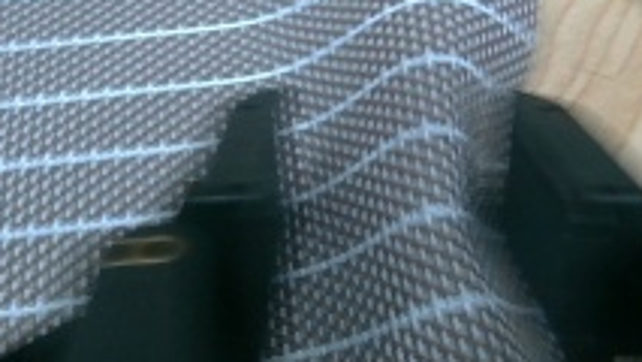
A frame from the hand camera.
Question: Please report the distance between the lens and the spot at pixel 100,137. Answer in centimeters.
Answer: ~10.5 cm

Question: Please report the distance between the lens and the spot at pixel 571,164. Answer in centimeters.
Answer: ~8.0 cm

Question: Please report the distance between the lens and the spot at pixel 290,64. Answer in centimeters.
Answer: ~10.8 cm

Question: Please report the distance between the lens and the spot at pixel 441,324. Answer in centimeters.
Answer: ~8.2 cm

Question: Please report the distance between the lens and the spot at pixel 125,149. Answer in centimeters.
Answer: ~10.5 cm

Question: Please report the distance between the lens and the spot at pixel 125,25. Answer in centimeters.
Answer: ~11.7 cm

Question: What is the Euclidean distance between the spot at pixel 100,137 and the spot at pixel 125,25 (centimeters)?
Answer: ~2.4 cm

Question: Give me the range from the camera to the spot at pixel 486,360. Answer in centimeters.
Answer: ~7.9 cm

